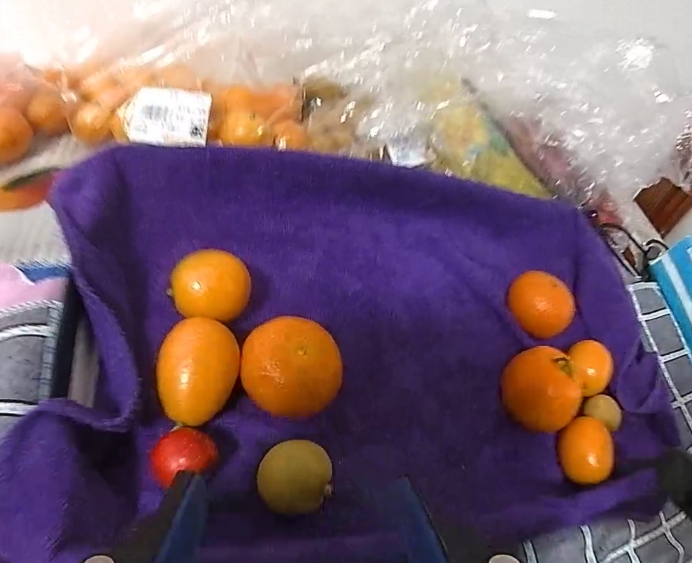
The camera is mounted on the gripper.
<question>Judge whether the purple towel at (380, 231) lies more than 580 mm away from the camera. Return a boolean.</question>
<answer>False</answer>
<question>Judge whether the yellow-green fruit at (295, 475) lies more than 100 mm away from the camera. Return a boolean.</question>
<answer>True</answer>
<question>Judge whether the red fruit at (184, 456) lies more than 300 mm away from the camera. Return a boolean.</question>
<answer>False</answer>
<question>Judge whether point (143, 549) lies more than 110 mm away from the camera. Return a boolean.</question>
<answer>False</answer>
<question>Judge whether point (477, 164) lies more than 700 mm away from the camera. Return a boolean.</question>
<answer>False</answer>
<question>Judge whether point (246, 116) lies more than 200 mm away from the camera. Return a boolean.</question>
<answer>True</answer>
